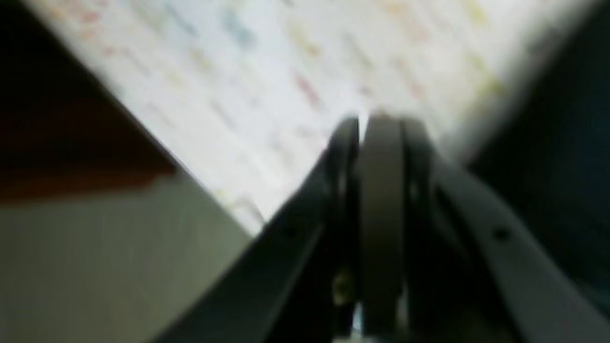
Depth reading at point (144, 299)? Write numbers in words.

one hundred thirty-four centimetres

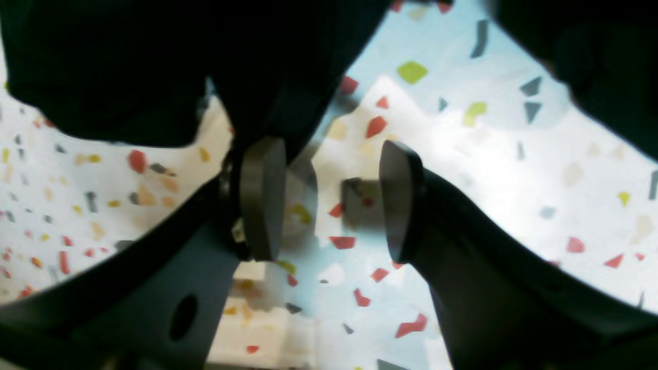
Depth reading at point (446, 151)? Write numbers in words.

thirteen centimetres

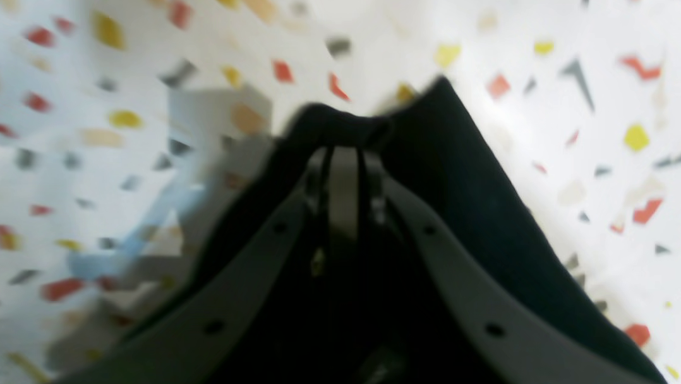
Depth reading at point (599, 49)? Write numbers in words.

fourteen centimetres

